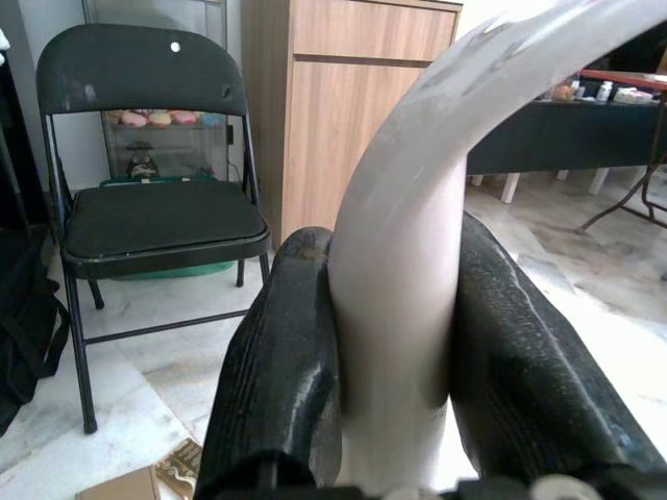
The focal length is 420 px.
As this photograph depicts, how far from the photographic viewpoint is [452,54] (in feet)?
0.228

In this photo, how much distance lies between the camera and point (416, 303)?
62 millimetres

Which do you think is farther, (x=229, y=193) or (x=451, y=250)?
(x=229, y=193)

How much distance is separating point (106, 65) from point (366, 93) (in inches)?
28.97

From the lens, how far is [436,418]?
0.074 metres

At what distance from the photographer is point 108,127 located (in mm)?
1268

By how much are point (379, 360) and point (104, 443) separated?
3.196ft

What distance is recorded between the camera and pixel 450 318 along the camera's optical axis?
6.7cm

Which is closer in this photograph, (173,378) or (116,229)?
(116,229)

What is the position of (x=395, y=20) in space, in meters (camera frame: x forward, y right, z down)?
(1.241, 0.171, -0.673)

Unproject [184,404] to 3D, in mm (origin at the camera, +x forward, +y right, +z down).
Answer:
(918, -343, 358)

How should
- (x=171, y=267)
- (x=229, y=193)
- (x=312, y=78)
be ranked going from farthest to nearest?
(x=312, y=78), (x=229, y=193), (x=171, y=267)

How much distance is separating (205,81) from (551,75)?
0.985 m

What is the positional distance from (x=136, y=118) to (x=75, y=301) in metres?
0.670

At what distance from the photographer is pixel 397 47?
4.213ft

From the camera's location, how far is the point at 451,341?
6.9 centimetres

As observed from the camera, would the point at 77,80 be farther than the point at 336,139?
No

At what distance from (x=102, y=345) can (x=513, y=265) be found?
46.14 inches

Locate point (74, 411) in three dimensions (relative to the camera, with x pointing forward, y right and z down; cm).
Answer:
(87.3, -56.3, 35.7)

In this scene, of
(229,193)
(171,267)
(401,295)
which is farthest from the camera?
(229,193)

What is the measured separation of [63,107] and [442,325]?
98.8 cm

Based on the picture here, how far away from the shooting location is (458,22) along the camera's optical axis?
131.6 cm

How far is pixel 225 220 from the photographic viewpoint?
0.853 metres
